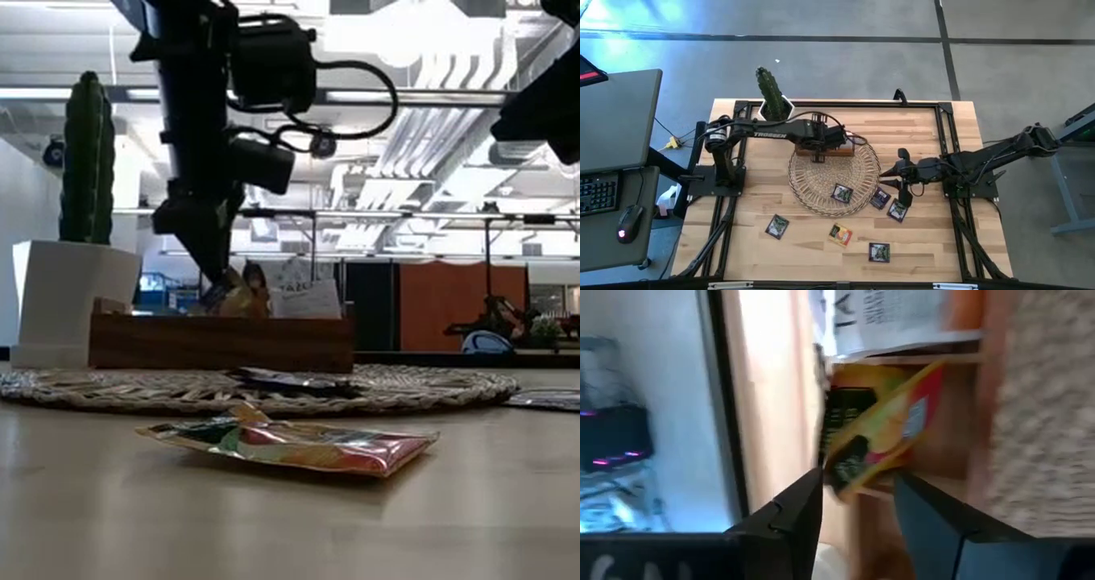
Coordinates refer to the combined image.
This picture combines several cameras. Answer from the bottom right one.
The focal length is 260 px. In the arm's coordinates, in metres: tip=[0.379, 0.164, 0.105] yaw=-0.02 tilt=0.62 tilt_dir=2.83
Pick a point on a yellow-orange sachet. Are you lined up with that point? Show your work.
Yellow-orange sachet: pixel (882, 435)
Going straight down, the gripper lands at: (888, 468)
Offset right in the picture ≈ -0.001 m
Offset up in the picture ≈ 0.017 m
Picture right, in the arm's axes = (cos(yaw), sin(yaw)) = (cos(-0.02), sin(-0.02)) = (1.000, -0.020)
Picture up, in the arm's axes = (-sin(yaw), cos(yaw)) = (0.020, 1.000)
Move = offset right × picture right + offset up × picture up = -0.001 × (1.000, -0.020) + 0.017 × (0.020, 1.000) = (-0.001, 0.017) m
New position = tip + move = (0.379, 0.164) + (-0.001, 0.017) = (0.378, 0.181) m
Distance to move = √((-0.001)² + 0.017²) = 0.017 m
Lined up (within 0.02 m)? 0.017 < 0.02, so yes
